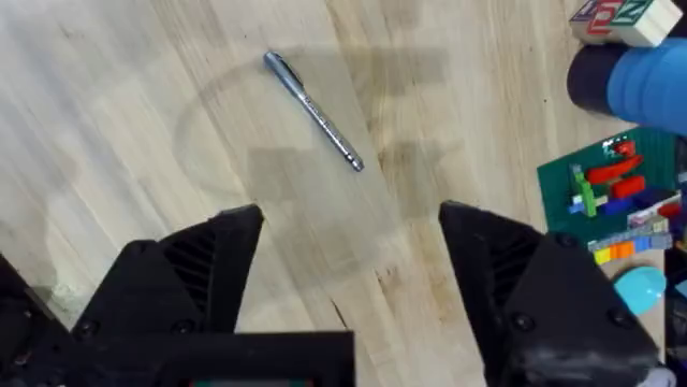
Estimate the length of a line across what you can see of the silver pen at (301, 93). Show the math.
True size ≈ 14.0 cm
Opposite edges: (266, 52), (363, 166)
Size in pixels = sqrt((363 - 266)^2 + (166 - 52)^2) = 150 px
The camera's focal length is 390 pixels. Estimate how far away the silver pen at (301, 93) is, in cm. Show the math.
Distance from the camera = focal length * true size / size in pixels = 390 * 14.0 / 150 = 36.4 cm
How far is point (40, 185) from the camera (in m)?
0.366
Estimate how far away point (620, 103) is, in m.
0.344
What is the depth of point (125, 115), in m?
0.354
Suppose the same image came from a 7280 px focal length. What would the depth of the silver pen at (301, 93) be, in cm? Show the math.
Distance from the camera = focal length * true size / size in pixels = 7280 * 14.0 / 150 = 679.5 cm
